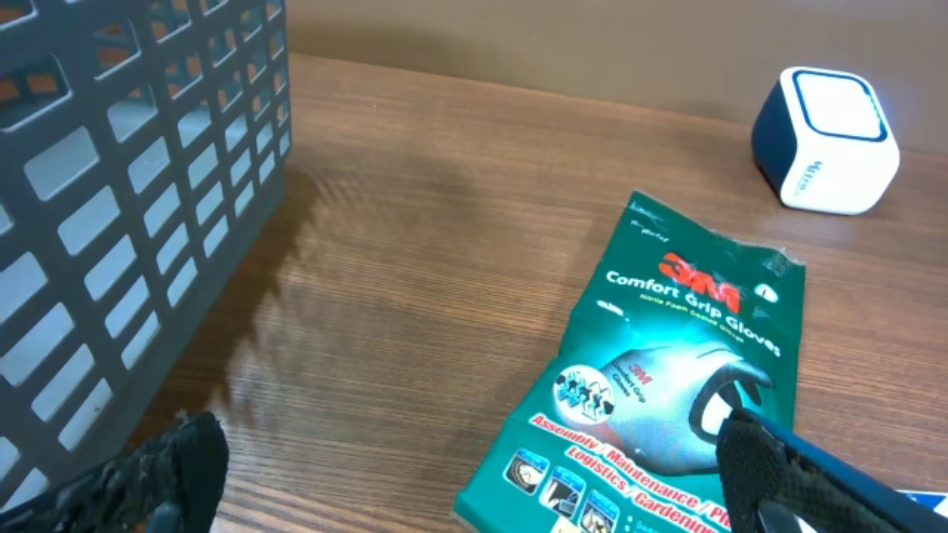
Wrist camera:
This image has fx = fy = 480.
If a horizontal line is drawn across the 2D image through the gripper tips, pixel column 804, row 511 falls below it.
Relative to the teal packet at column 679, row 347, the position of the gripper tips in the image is lower.
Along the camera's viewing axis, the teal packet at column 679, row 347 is 11 inches out.
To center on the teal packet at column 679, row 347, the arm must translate right.
